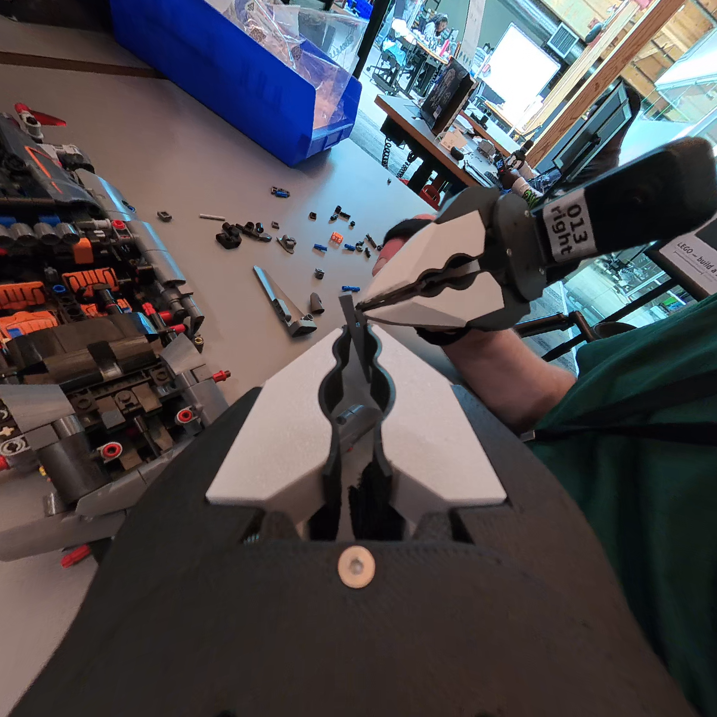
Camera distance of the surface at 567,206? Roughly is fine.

Depth: 0.19 m.

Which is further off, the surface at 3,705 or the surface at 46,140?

I'd go with the surface at 46,140.

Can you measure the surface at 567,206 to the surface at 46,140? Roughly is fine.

Best guess: 0.41 m.

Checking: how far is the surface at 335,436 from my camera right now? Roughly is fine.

0.08 m or so.

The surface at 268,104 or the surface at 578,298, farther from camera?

My answer is the surface at 578,298.

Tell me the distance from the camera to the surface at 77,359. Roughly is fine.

Maybe 0.14 m.

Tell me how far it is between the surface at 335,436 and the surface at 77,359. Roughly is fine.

Approximately 0.14 m.

